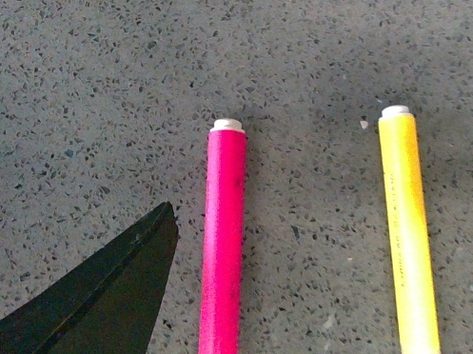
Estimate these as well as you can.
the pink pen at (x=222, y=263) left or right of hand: left
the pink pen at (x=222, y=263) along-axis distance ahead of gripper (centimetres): 2.2
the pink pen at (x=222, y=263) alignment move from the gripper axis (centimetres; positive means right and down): -3.5, 4.5
